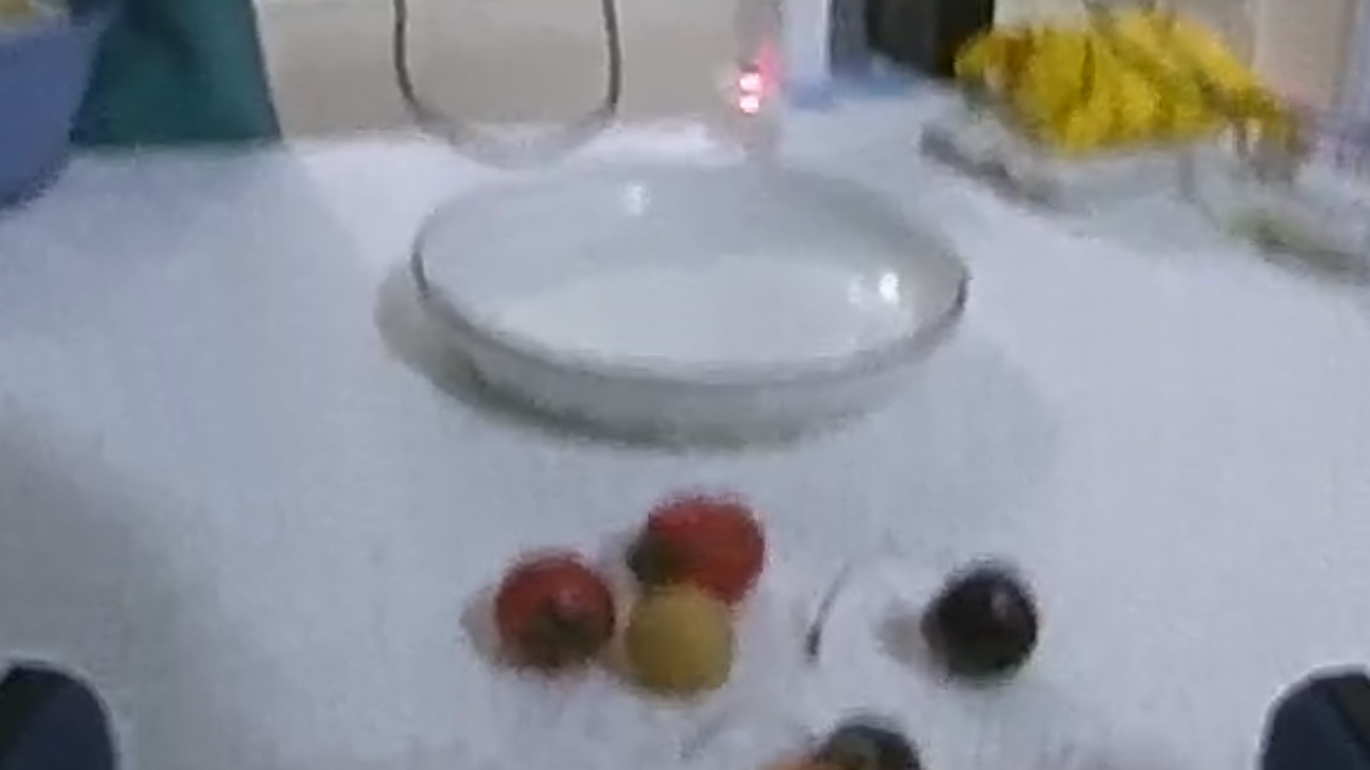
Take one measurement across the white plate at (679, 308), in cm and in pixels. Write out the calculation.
Actual size ≈ 17.2 cm
Edge pixels: (429, 316), (964, 292)
Size in pixels = sqrt((964 - 429)^2 + (316 - 292)^2) = 536 px
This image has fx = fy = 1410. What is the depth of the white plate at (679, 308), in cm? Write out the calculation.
Depth = focal length * actual size / size in pixels = 1410 * 17.2 / 536 = 45.2 cm
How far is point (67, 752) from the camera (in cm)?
9.7
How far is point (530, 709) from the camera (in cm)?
29.2
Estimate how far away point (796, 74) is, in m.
0.644
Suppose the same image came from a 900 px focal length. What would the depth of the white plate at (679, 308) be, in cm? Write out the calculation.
Depth = focal length * actual size / size in pixels = 900 * 17.2 / 536 = 28.9 cm
